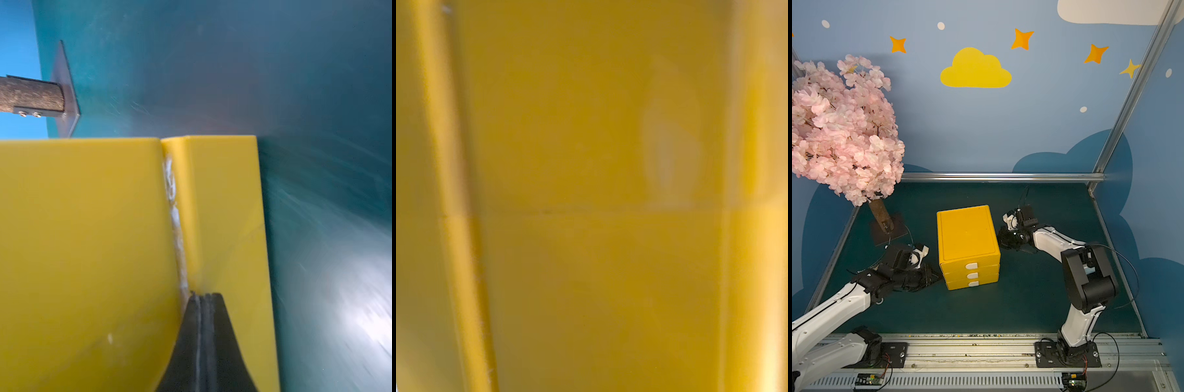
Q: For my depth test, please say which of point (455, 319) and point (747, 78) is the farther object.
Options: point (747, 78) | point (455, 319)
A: point (455, 319)
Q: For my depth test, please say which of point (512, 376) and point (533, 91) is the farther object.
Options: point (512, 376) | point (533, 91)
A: point (512, 376)
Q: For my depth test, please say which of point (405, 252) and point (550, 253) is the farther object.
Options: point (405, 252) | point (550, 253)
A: point (405, 252)
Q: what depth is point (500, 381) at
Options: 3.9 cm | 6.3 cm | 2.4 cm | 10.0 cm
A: 10.0 cm
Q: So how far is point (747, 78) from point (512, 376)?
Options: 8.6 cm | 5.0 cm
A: 8.6 cm
